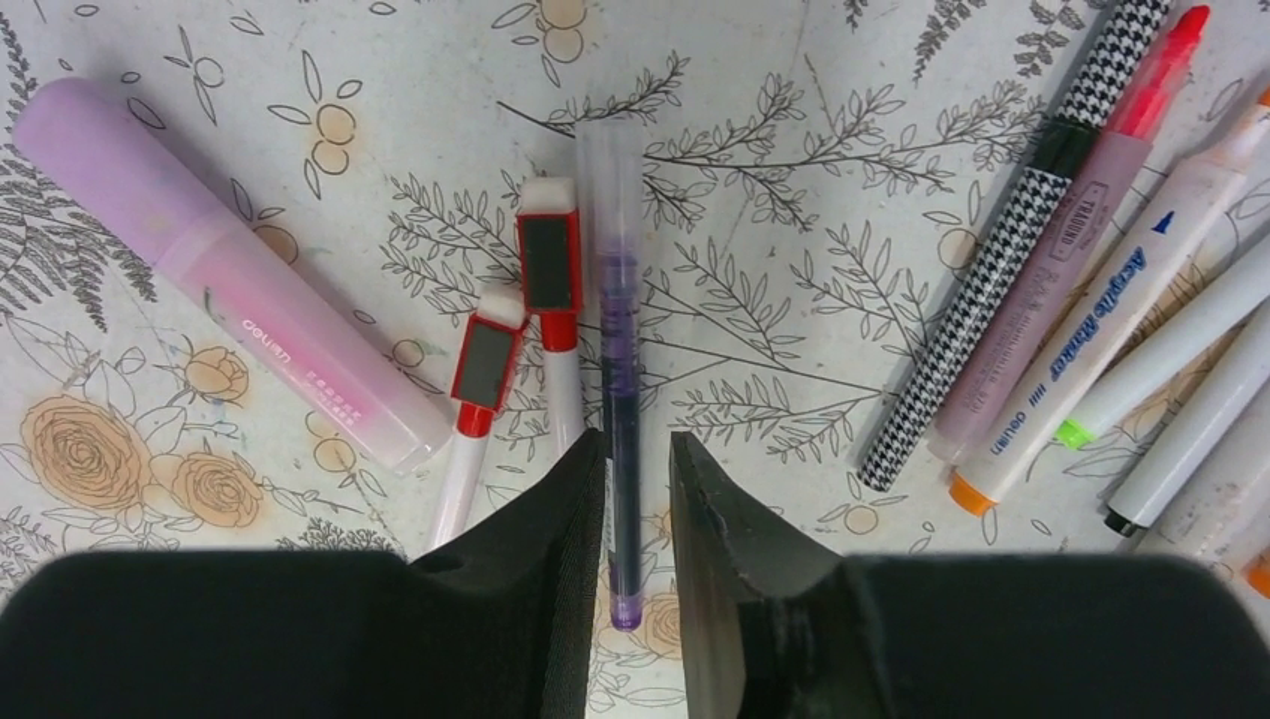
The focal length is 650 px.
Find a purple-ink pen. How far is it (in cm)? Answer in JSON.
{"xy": [619, 375], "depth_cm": 16.1}
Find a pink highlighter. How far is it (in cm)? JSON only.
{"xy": [225, 285], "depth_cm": 15.3}
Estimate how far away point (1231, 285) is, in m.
0.14
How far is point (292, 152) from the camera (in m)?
0.16
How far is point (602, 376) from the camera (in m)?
0.17
